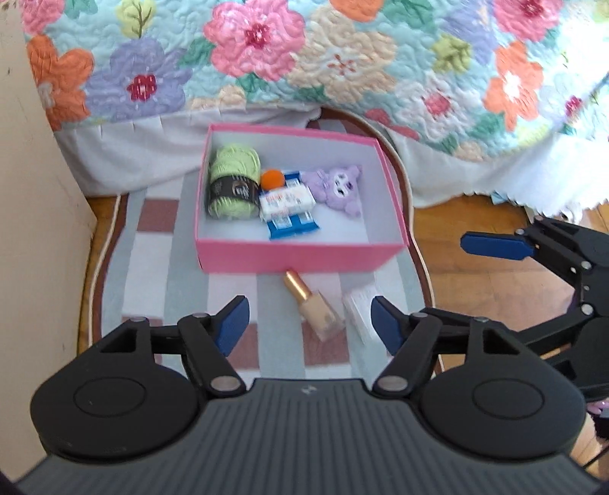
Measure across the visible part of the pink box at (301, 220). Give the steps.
Actual size ≈ 22.6 cm
Edges: (301, 129), (301, 272)
Size in the image = 272 - 129 = 143 px
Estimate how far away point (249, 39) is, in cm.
34.7
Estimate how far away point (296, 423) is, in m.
0.05
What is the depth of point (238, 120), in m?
0.46
